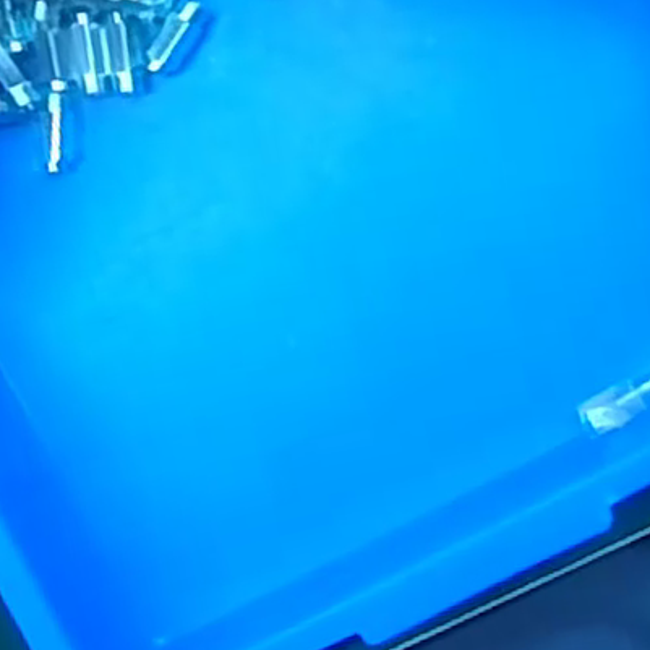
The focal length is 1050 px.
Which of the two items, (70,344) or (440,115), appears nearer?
(440,115)

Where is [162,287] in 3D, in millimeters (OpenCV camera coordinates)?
(-56, -14, 387)

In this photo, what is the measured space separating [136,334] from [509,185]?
0.144m

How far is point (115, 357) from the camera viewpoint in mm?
394

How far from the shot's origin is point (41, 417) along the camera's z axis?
0.400 m

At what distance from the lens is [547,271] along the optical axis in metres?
0.350

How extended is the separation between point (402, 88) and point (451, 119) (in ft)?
0.065

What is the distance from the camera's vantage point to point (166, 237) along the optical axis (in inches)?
15.11

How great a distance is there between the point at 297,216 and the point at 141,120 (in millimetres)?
62

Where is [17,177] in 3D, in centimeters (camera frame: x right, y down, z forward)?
(-10.5, -5.2, 38.5)

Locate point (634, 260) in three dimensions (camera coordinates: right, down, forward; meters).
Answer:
(0.101, -0.021, 0.334)

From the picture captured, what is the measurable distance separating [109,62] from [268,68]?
0.176ft

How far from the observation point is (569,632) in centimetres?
36.3

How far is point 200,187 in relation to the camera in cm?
37.8

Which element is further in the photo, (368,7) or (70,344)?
(70,344)

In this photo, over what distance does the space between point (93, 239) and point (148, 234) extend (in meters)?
0.019

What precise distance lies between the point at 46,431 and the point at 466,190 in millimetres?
175

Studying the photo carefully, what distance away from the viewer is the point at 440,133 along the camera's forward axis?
1.163 ft

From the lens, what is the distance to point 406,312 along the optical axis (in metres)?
0.372

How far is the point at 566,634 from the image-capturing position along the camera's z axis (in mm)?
363
